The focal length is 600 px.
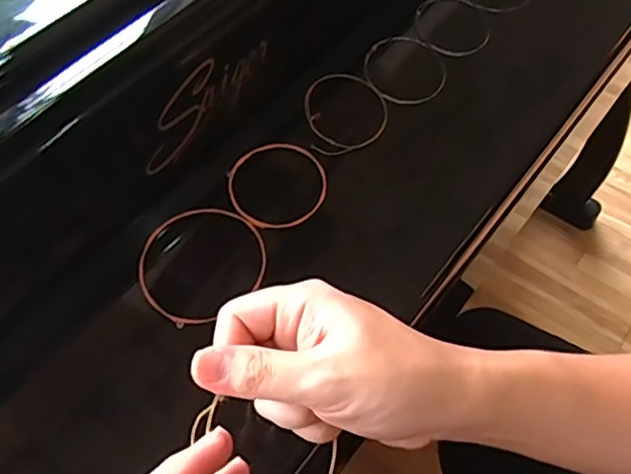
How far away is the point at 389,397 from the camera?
0.256 meters

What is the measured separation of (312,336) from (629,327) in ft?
3.564

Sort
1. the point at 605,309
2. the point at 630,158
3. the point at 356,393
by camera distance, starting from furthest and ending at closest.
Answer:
the point at 630,158, the point at 605,309, the point at 356,393

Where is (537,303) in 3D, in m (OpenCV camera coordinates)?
(0.454, 0.135, 1.201)

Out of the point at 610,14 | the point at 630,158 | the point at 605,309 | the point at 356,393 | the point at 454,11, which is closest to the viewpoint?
the point at 356,393

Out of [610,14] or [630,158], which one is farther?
[630,158]

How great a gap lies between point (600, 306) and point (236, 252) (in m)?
0.744

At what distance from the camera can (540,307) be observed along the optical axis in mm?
1195

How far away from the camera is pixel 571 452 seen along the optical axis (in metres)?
0.297

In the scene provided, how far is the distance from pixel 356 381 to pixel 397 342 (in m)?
0.025

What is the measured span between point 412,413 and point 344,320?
0.160ft

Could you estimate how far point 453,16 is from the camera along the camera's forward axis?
51.3 cm

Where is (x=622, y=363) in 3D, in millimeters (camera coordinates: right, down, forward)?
(157, 65, 299)

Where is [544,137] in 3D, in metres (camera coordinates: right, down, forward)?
(0.198, -0.086, 0.500)

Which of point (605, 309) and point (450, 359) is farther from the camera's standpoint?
point (605, 309)

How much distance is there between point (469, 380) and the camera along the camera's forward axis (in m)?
0.267

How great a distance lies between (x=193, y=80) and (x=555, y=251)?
1.056m

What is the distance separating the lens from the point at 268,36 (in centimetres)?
59.7

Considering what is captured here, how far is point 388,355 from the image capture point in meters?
0.258

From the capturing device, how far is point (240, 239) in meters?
0.955

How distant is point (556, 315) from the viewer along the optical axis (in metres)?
1.183

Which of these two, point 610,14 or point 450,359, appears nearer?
point 450,359

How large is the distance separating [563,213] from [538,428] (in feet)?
3.583
